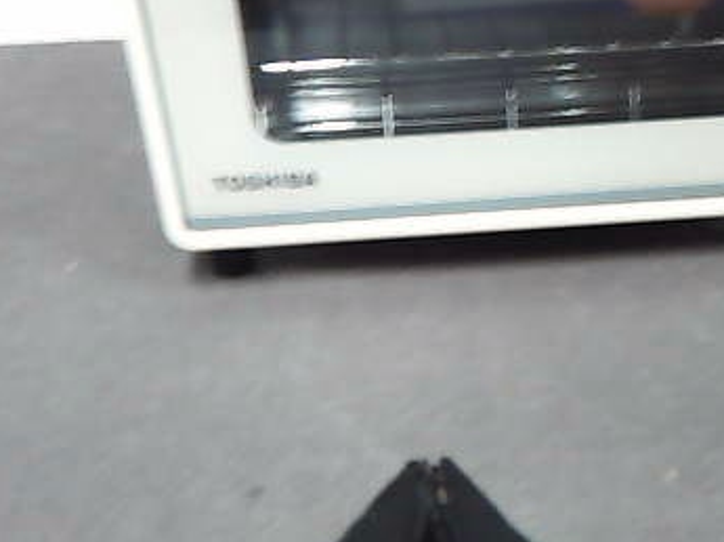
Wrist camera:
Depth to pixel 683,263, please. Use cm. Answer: approximately 40.7 centimetres
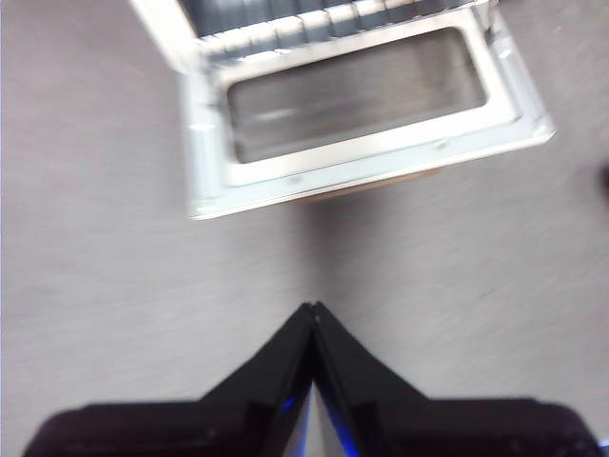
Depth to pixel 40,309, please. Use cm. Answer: approximately 39.4 centimetres
